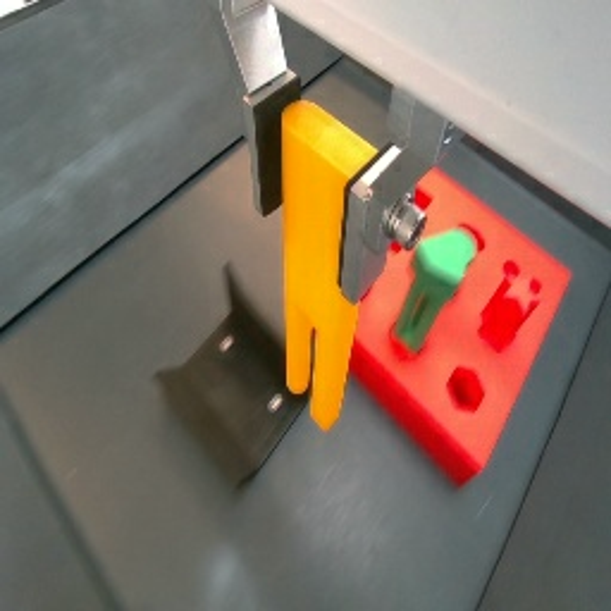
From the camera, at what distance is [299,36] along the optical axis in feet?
2.03

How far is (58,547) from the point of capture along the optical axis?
0.32m

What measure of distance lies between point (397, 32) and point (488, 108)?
2.1 cm

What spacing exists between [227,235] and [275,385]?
0.579ft

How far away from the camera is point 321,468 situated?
0.38 metres

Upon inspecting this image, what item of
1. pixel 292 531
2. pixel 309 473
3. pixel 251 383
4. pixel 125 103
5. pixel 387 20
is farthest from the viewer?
pixel 125 103

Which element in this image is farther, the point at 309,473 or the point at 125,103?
the point at 125,103

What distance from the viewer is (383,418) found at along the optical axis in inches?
15.75

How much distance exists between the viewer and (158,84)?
0.50 meters

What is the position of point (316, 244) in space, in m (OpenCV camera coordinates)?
(0.007, -0.018, 0.147)

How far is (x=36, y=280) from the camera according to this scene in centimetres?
43.1

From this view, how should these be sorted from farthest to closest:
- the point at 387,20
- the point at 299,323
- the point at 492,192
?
1. the point at 492,192
2. the point at 299,323
3. the point at 387,20

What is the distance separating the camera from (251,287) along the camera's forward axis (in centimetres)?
46.1

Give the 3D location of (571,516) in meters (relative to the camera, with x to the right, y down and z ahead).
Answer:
(0.246, 0.143, 0.332)

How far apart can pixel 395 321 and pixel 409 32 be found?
33.5cm

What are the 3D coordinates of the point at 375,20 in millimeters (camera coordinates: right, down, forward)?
(16, -44, 76)

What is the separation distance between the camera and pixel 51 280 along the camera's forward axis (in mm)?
438

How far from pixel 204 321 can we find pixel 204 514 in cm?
16.2

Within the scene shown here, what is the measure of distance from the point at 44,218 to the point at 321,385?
1.318 ft

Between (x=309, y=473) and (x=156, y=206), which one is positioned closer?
(x=309, y=473)

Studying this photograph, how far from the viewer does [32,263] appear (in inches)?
16.87

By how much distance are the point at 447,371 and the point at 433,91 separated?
0.33 m
